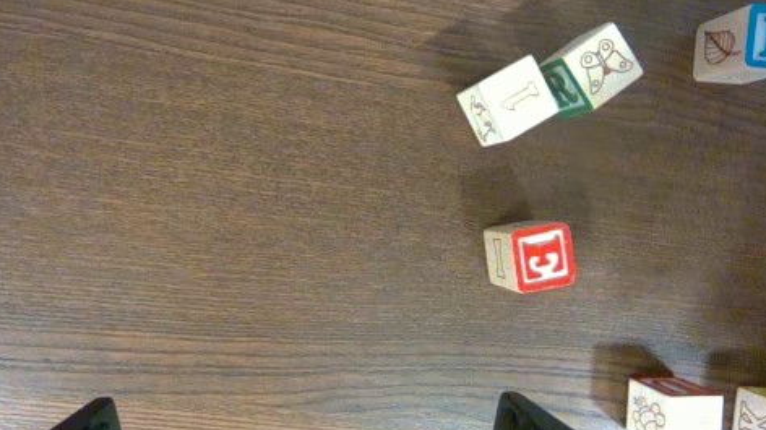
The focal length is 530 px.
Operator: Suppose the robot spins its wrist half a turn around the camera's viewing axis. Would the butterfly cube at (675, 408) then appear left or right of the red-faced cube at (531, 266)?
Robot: Left.
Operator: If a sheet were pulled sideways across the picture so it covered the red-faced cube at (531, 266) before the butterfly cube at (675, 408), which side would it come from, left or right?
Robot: Left.
